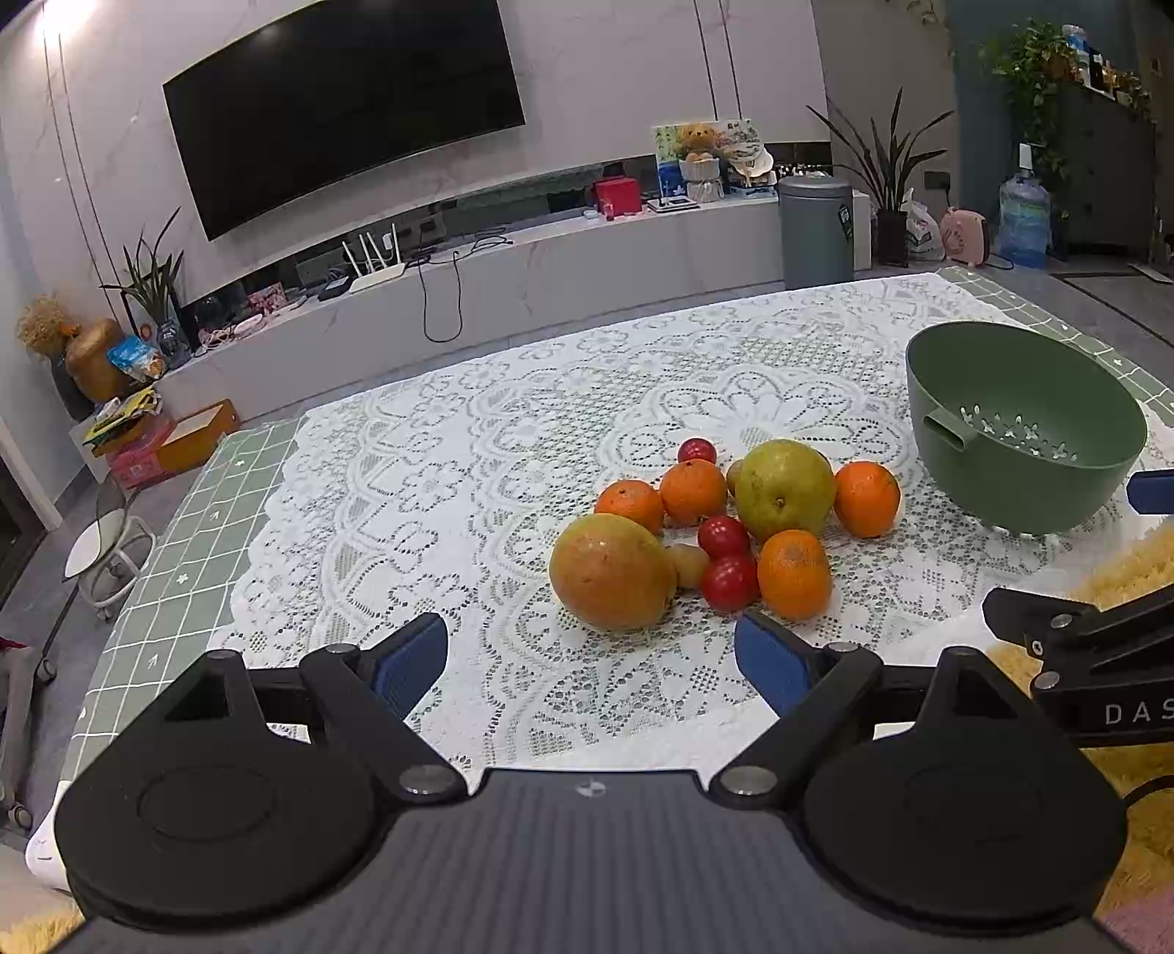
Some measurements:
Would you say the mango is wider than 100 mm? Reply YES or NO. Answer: NO.
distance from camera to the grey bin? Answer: The depth is 1495 mm.
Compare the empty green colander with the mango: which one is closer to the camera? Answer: The closer one is the mango.
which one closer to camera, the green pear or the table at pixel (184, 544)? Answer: Pretty sure it's the green pear.
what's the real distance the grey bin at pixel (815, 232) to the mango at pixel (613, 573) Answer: I'd say 1651 mm.
